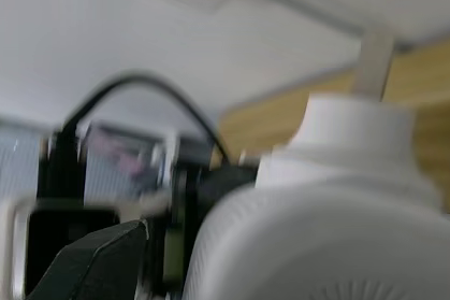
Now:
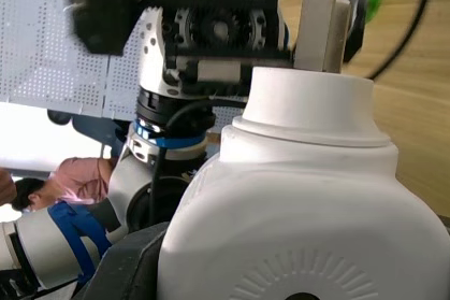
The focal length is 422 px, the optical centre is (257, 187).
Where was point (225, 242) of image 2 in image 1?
moved
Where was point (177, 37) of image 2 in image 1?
moved
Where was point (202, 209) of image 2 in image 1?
moved
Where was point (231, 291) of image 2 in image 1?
moved
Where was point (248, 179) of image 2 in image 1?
moved
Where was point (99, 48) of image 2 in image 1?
moved
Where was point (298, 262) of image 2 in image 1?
moved
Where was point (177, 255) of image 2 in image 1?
moved
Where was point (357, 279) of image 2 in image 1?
moved
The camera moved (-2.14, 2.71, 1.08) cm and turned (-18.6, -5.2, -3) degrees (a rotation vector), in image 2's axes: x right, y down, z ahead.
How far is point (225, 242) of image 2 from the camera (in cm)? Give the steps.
Same point in image 1: it moved, so can't triangulate
Depth ≈ 7.3 cm
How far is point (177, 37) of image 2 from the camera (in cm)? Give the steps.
Same point in image 1: it moved, so can't triangulate
Depth ≈ 18.3 cm
